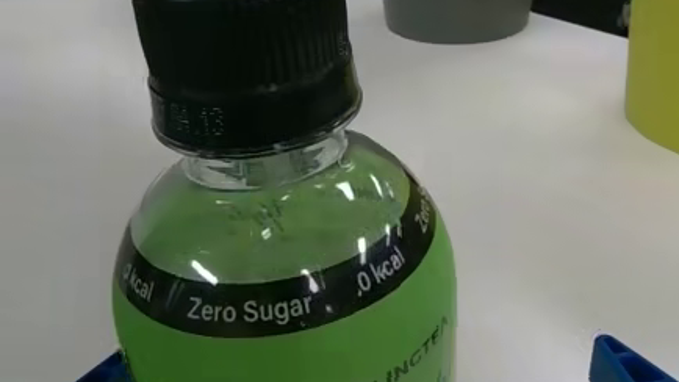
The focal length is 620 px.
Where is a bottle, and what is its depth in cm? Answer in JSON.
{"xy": [288, 318], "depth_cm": 8.9}
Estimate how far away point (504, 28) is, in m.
0.62
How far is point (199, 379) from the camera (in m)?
0.09
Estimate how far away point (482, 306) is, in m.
0.31
